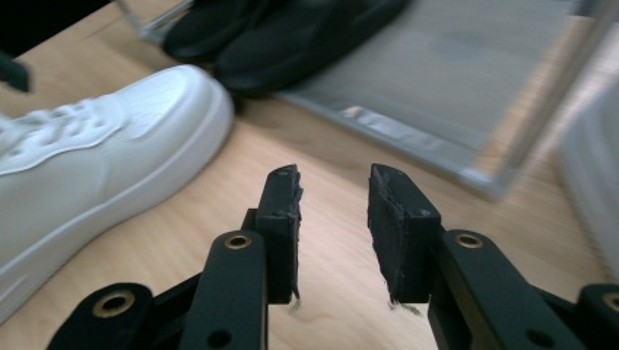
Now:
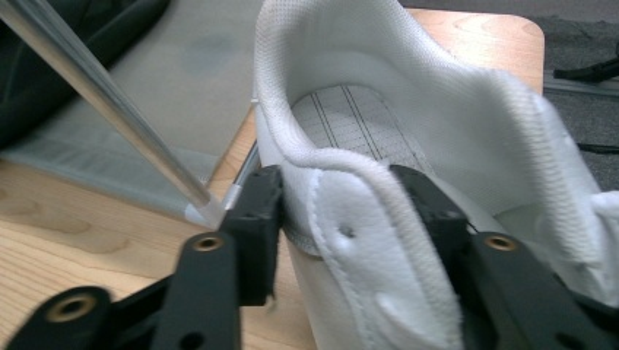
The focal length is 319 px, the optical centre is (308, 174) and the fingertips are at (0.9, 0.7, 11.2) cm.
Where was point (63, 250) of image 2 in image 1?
[335, 179]
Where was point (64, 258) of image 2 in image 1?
[337, 185]
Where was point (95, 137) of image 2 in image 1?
[361, 96]
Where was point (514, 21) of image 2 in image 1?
out of view
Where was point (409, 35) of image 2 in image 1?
out of view
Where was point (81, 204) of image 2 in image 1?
[347, 146]
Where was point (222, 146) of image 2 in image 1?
[491, 126]
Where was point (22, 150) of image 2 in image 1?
[296, 94]
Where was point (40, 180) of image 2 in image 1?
[308, 120]
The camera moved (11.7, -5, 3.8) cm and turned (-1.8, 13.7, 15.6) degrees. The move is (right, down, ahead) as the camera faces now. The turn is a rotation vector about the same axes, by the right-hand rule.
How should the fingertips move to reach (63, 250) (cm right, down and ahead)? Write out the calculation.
Same point in image 1: (335, 179)
Lens distortion: small
Without the rotation = (335, 179) rotated by (1.8, -13.7, -15.6) degrees = (258, 172)
Disparity in x = 258 − 63 = 195 px
Pixels from centre = 258 − 308 = -50 px
Depth = (focal length × move right − pixels from centre × move ahead) ÷ disparity = (319 × 11.7 − (-50) × 3.8) ÷ 195 = (3732.3 − (-190)) ÷ 195 = 3922.3 ÷ 195 = 20.1 cm
Right of the camera ≈ -15.7 cm
Down from the camera ≈ 4.8 cm
Offset = (right, down, depth) − fingertips = (-15.7, 4.8, 20.1) − (0.9, 0.7, 11.2) = (-16.6, 4.1, 8.9) cm
Between the fingers? no
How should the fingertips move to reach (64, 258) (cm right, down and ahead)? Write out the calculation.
Same point in image 1: (337, 185)
Lens distortion: small
Without the rotation = (337, 185) rotated by (1.8, -13.7, -15.6) degrees = (262, 177)
Disparity in x = 262 − 64 = 198 px
Pixels from centre = 262 − 308 = -46 px
Depth = (focal length × move right − pixels from centre × move ahead) ÷ disparity = (319 × 11.7 − (-46) × 3.8) ÷ 198 = (3732.3 − (-174.8)) ÷ 198 = 3907.1 ÷ 198 = 19.7 cm
Right of the camera ≈ -15.3 cm
Down from the camera ≈ 5.3 cm
Offset = (right, down, depth) − fingertips = (-15.3, 5.3, 19.7) − (0.9, 0.7, 11.2) = (-16.2, 4.6, 8.5) cm
Between the fingers? no
